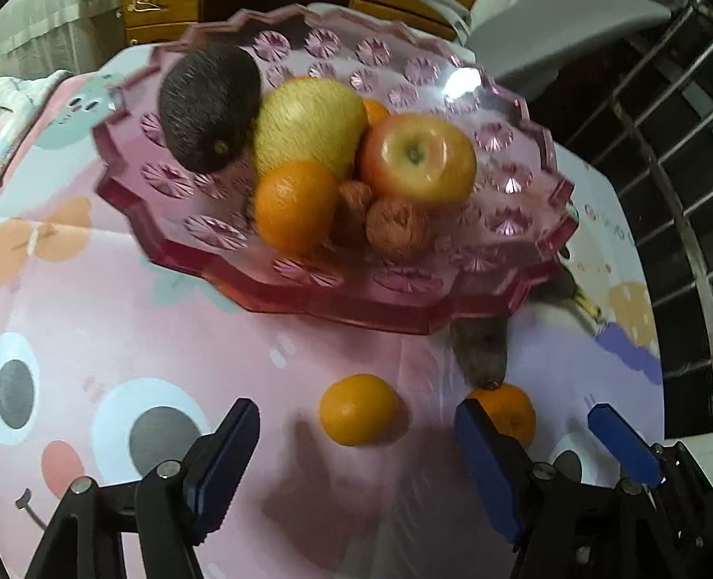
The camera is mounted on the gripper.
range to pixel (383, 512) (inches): 5.4
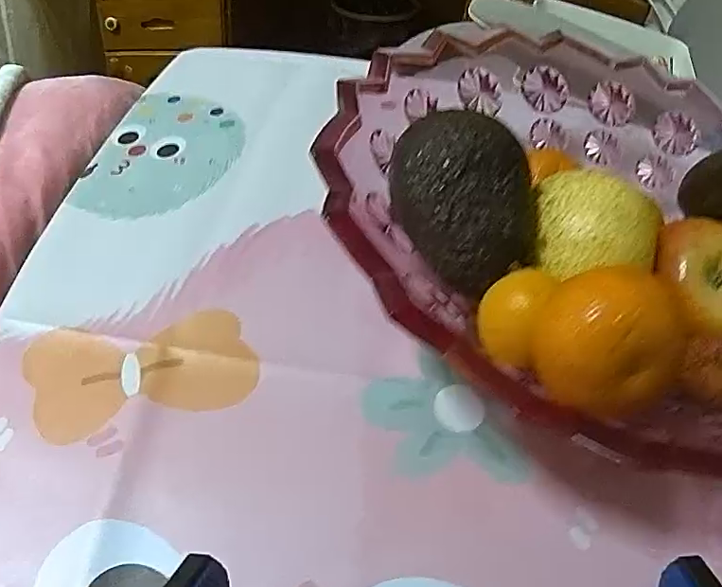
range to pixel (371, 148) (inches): 9.9
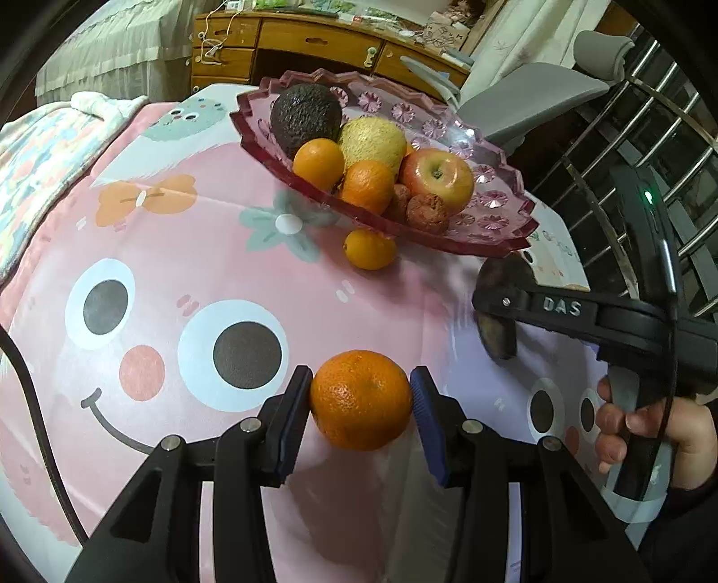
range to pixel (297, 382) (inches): 4.1
